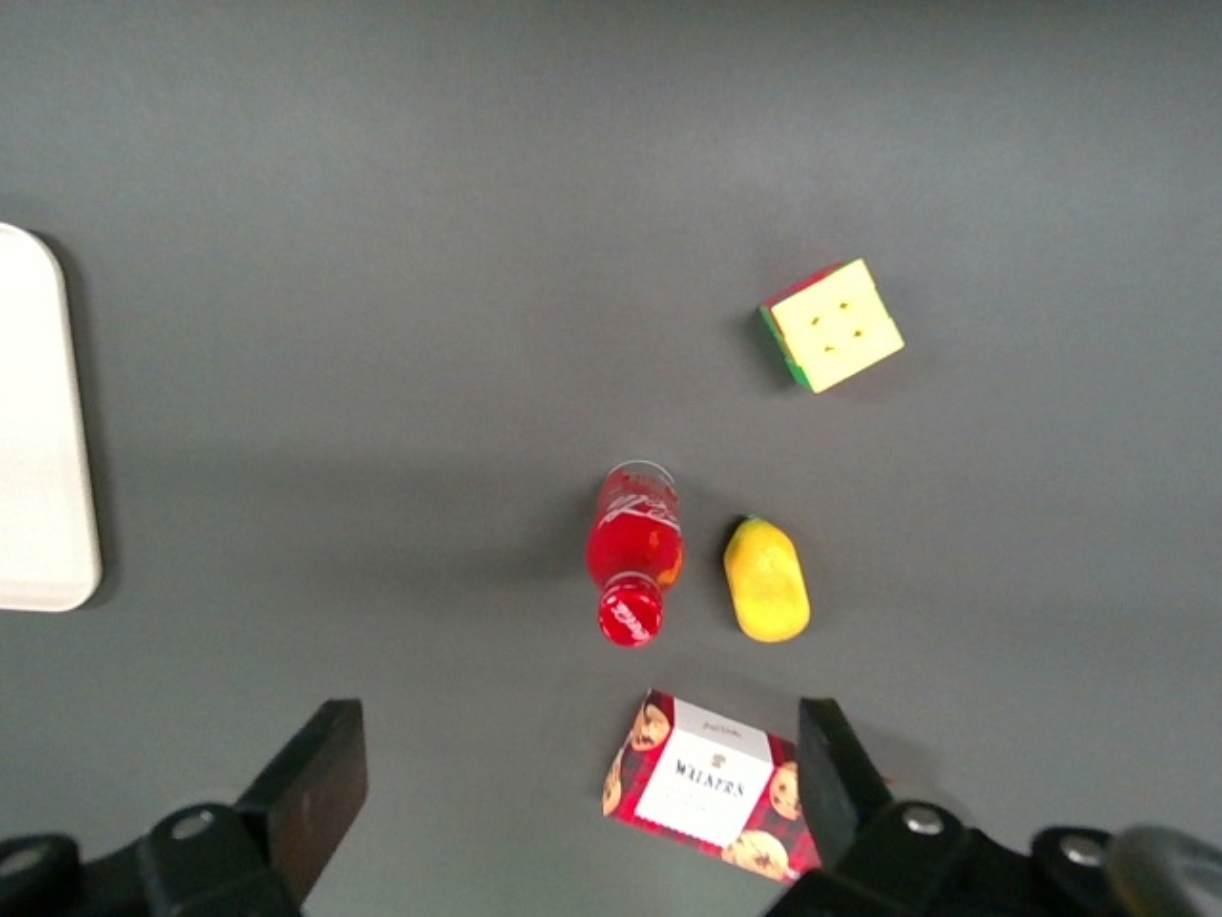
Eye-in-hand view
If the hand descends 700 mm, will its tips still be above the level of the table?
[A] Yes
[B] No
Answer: B
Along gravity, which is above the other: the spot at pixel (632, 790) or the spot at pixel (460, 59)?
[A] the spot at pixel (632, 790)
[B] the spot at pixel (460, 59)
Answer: A
